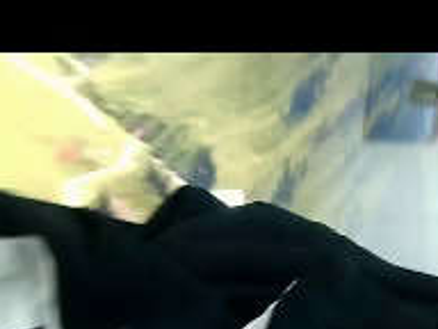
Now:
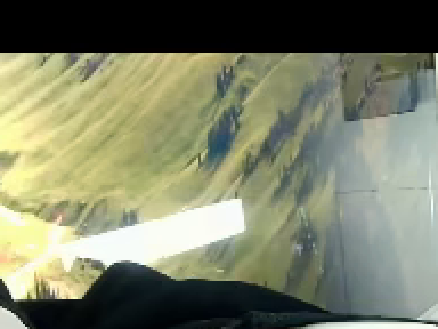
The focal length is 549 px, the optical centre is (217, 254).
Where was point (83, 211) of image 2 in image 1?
[163, 131]
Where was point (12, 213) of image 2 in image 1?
[95, 111]
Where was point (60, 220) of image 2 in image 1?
[140, 134]
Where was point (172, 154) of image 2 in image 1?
[258, 98]
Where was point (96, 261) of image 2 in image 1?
[164, 191]
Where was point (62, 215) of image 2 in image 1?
[143, 130]
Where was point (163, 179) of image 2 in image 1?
[244, 122]
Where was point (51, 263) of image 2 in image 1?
[118, 178]
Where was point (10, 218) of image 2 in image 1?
[91, 115]
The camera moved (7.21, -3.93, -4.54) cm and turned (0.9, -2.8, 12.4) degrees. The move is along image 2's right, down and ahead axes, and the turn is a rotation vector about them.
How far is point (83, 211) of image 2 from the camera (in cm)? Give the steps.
In image 1: (163, 131)
Lens distortion: small
With the camera's turn undone = (163, 131) rotated by (-0.9, 2.8, -12.4) degrees = (166, 152)
Parallax in x = 166 - 83 = 83 px
Pixels from centre = 166 - 217 = -51 px
Depth = (focal length * move right - pixels from centre * move ahead) / parallax = (549 * 7.21 - (-51) * (-4.54)) / 83 = (3958.29 - 231.54) / 83 = 3726.75 / 83 = 44.9 cm
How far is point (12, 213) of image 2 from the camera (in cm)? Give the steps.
In image 1: (95, 111)
Lens distortion: small
With the camera's turn undone = (95, 111) rotated by (-0.9, 2.8, -12.4) degrees = (97, 148)
Parallax in x = 97 - 12 = 85 px
Pixels from centre = 97 - 217 = -120 px
Depth = (focal length * move right - pixels from centre * move ahead) / parallax = (549 * 7.21 - (-120) * (-4.54)) / 85 = (3958.29 - 544.8) / 85 = 3413.49 / 85 = 40.2 cm
